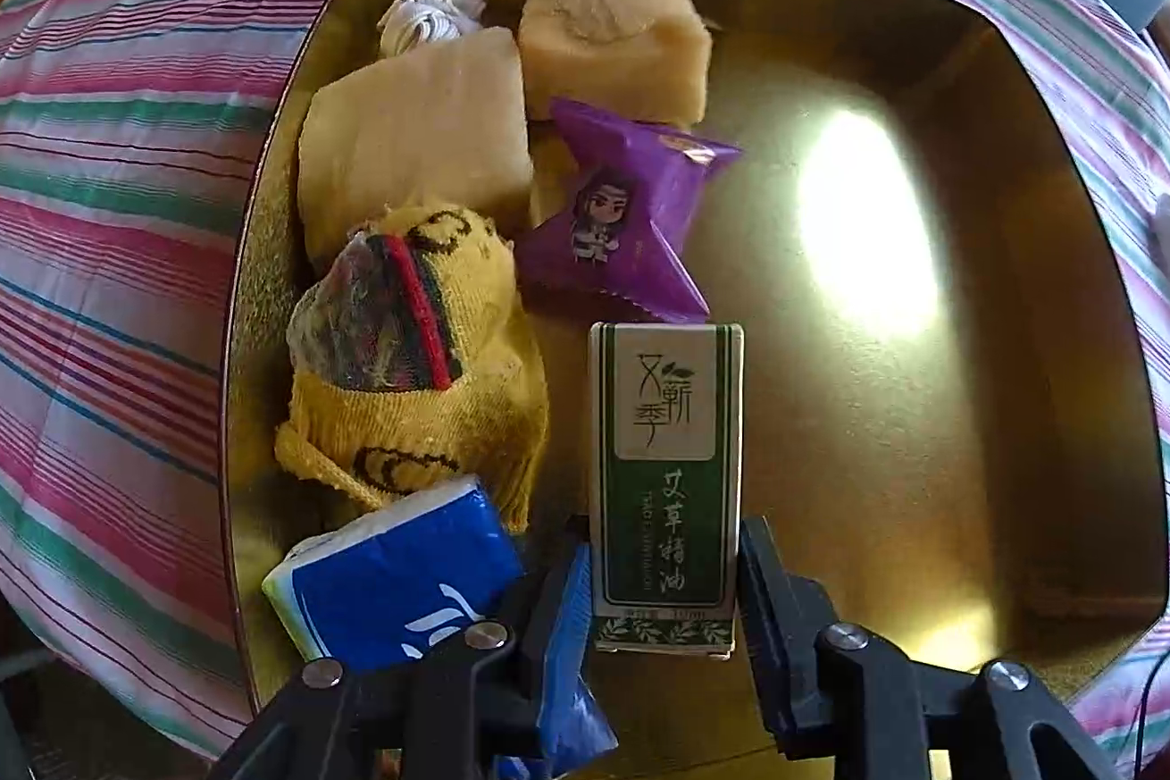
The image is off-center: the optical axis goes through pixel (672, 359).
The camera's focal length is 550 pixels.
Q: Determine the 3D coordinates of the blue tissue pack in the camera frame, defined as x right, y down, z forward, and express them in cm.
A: (-6.2, 4.4, 9.8)
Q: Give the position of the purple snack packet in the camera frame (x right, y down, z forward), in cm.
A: (-1.1, -3.6, 13.0)
